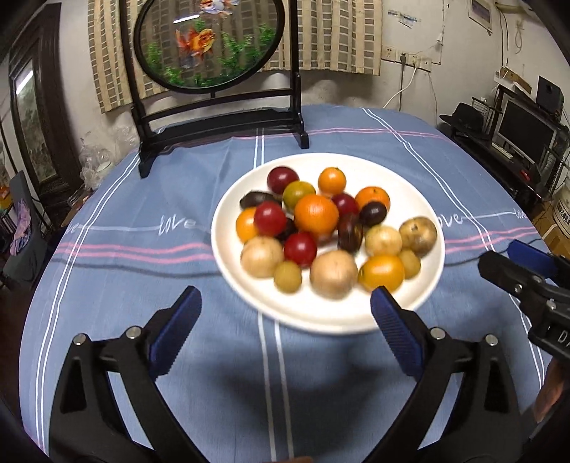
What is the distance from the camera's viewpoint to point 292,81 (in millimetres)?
375

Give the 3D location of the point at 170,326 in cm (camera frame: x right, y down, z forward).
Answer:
(-4.6, 4.1, 7.3)

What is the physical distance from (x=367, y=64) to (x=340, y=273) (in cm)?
100.2

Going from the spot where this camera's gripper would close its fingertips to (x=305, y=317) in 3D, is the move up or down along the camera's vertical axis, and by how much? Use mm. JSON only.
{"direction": "down", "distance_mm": 40}

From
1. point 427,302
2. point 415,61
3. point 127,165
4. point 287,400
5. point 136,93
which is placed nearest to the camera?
point 287,400

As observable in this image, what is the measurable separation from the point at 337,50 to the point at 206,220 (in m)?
0.883

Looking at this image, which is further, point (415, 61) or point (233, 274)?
point (415, 61)

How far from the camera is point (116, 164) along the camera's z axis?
965mm

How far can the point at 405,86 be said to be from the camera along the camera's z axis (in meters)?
0.883

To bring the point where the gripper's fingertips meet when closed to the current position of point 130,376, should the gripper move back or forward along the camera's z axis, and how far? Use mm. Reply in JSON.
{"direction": "back", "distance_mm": 89}

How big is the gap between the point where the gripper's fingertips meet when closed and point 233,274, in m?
0.068

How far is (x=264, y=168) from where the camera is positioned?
292 millimetres

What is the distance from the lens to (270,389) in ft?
0.442

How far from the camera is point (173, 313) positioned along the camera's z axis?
80 mm

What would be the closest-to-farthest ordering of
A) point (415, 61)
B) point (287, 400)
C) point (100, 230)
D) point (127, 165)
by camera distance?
point (287, 400)
point (100, 230)
point (127, 165)
point (415, 61)

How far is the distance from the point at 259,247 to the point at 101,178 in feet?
3.939

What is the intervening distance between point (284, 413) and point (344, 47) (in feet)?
3.494

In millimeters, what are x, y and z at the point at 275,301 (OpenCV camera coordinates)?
(-8, 65, 181)

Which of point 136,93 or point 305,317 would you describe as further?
point 136,93

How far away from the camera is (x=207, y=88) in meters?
0.354

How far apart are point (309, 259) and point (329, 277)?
3.0 centimetres

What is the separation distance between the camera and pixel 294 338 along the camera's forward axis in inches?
6.45

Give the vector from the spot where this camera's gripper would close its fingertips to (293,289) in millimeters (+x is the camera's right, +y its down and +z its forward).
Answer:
(8, 20, 53)

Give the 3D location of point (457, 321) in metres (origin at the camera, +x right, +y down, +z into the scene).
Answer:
(0.176, 0.096, 0.154)

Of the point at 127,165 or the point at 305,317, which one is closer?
the point at 305,317

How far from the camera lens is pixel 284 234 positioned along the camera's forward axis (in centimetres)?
21.4

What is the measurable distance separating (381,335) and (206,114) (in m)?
1.132
